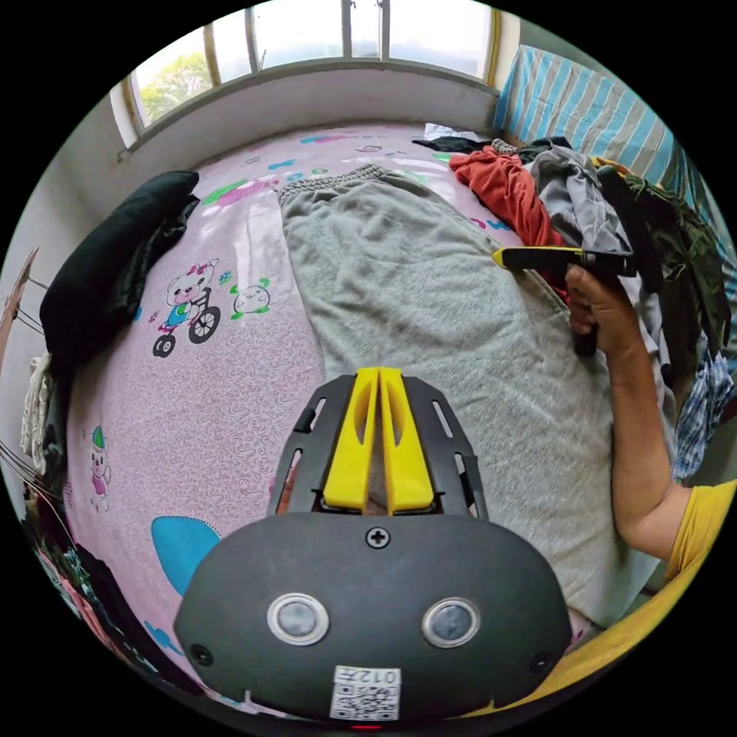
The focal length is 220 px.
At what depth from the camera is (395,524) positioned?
50mm

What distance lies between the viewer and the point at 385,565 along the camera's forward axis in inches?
1.58

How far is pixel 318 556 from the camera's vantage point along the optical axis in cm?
4.1

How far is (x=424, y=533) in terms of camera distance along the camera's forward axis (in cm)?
4.7

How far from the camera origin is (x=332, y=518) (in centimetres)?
5.1

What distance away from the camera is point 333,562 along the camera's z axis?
4.0 centimetres

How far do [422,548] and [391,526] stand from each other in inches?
0.41

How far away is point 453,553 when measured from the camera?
0.136 feet

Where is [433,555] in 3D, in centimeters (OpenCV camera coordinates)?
(1.5, 4.5, 4.2)

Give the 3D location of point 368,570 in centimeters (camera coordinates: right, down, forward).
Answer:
(-0.1, 4.6, 3.9)

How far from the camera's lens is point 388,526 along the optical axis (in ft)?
0.162

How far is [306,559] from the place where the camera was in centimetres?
4.0

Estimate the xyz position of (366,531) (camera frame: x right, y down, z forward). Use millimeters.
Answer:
(-1, 41, 48)
